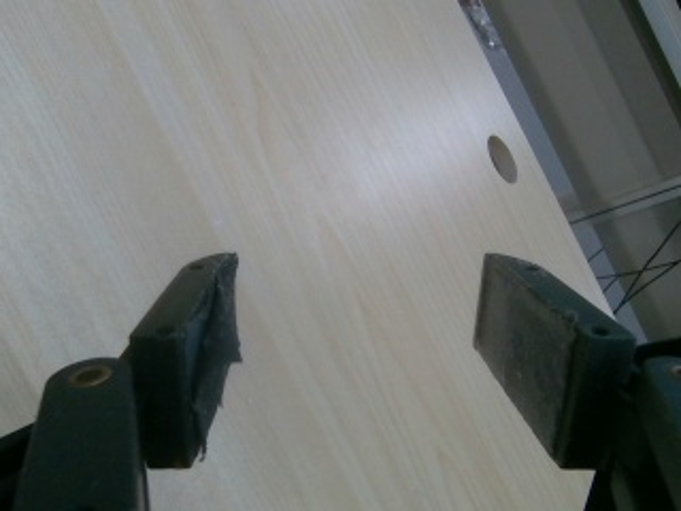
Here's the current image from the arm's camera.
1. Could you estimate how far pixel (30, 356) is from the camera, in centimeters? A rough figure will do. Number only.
14
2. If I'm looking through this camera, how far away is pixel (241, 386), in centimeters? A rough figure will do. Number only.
19
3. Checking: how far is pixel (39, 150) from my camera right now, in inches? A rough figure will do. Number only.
6
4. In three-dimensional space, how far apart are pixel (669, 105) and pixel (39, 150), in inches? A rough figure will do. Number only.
39
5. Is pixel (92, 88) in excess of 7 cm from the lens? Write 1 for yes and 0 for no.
1
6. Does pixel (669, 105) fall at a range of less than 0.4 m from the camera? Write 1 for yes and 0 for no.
0
